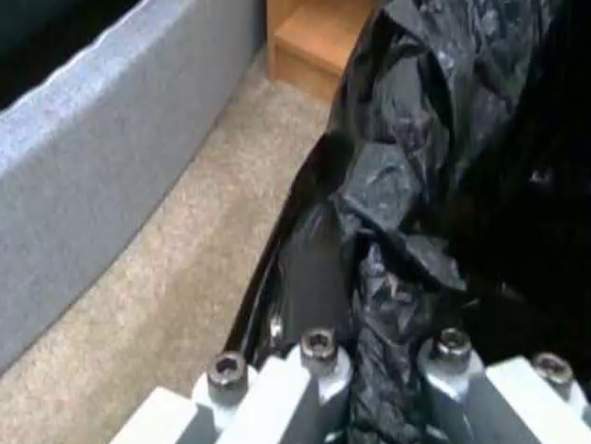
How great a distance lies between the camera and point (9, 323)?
1.574 feet

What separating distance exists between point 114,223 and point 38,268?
0.310 feet

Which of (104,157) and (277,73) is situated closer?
(104,157)

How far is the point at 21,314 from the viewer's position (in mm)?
487

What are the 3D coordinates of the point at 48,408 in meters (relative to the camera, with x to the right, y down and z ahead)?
(-0.261, 0.148, 0.485)

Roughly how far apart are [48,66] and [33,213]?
108mm

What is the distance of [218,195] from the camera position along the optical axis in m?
0.648

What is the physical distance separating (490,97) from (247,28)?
2.031 ft

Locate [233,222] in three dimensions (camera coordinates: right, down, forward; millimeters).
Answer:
(-84, 1, 623)

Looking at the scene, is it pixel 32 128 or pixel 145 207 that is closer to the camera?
pixel 32 128

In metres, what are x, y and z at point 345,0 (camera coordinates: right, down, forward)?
(0.085, -0.283, 0.783)

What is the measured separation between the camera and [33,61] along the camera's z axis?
43.9 centimetres

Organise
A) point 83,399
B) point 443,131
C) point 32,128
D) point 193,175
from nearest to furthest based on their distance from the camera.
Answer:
point 443,131 → point 32,128 → point 83,399 → point 193,175

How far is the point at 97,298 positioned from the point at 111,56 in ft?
0.705

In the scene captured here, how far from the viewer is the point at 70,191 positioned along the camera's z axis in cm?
48.3

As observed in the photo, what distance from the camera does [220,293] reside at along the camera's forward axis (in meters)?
0.565

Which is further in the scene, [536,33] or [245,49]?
[245,49]

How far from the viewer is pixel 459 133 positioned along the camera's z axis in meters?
0.138

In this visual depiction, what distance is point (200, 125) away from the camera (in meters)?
0.662

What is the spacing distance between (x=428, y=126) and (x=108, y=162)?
1.490ft

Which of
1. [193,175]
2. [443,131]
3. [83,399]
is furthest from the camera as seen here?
[193,175]

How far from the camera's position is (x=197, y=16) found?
581 mm

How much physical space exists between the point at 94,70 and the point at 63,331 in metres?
0.226
